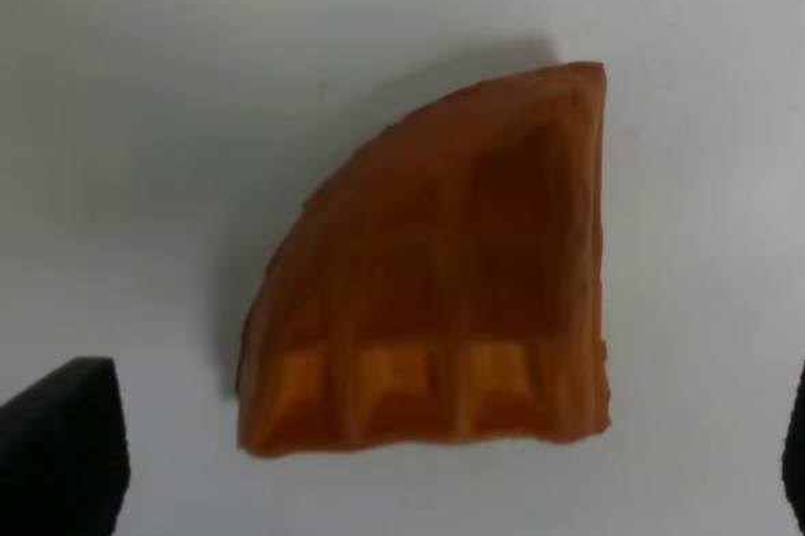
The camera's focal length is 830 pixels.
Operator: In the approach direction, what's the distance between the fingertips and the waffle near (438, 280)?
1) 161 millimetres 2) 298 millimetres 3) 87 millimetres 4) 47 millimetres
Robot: 4) 47 millimetres
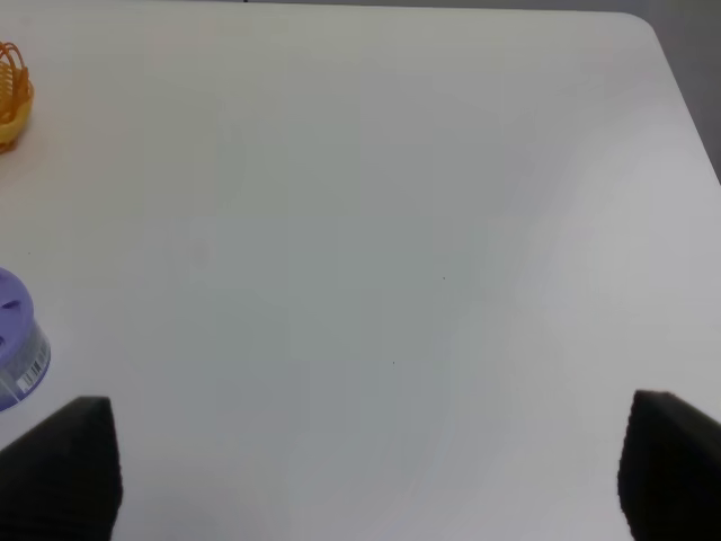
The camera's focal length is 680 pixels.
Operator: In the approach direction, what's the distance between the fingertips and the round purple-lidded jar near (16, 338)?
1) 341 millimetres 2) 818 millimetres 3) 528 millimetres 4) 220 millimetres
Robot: 4) 220 millimetres
